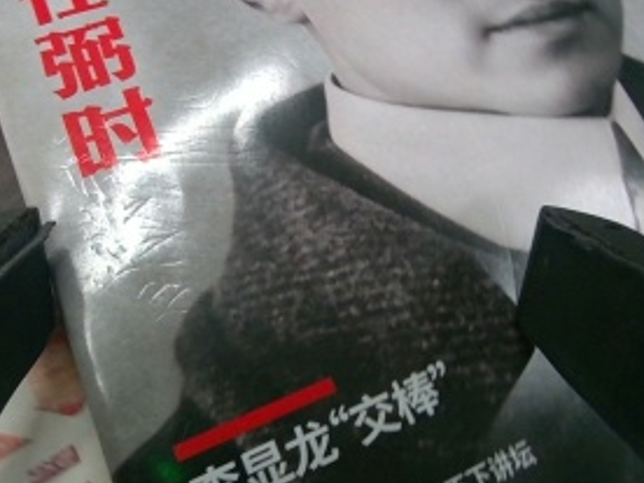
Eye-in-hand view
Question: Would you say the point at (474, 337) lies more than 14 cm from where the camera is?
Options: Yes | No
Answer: No

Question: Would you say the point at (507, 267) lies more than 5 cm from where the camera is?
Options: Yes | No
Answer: Yes

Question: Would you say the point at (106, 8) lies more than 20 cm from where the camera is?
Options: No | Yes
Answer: No

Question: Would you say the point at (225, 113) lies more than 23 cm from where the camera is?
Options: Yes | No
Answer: No

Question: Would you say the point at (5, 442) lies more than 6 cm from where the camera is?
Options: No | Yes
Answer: Yes

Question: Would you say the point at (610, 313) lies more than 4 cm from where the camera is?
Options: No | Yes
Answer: Yes

